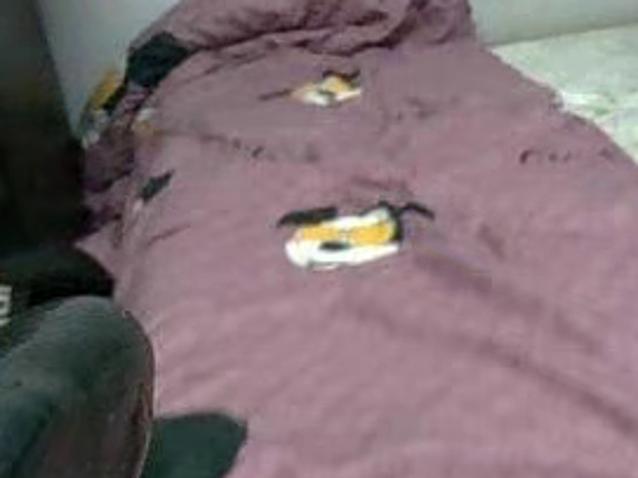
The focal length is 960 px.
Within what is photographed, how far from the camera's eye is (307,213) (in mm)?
837

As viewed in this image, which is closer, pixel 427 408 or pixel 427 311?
pixel 427 408

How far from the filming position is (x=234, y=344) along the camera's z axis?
24.43 inches

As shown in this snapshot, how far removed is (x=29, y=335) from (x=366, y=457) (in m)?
0.39

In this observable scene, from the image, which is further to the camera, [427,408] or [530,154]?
[530,154]

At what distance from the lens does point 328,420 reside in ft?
1.66

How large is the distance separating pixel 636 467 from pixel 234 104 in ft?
2.86

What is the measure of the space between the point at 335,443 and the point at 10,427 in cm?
42.3

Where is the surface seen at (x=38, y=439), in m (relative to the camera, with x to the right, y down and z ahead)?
(-0.020, 0.015, 0.071)

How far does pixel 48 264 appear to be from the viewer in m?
1.09

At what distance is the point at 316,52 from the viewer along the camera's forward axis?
1.35 metres

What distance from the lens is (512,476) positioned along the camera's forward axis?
1.395 feet

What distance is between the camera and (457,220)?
75.7 cm

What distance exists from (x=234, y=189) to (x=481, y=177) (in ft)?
0.77

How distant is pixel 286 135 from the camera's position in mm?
1036

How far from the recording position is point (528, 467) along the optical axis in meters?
0.43

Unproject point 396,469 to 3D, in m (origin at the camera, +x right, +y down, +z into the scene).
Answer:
(0.037, 0.110, 0.447)

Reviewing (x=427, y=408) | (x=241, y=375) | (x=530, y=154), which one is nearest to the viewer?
(x=427, y=408)

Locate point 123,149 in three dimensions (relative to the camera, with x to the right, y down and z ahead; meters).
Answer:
(-0.273, -0.124, 1.378)

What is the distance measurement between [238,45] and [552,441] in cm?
102.0

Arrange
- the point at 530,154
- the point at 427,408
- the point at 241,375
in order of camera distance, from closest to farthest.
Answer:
the point at 427,408 → the point at 241,375 → the point at 530,154

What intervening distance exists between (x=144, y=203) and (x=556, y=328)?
52.6cm
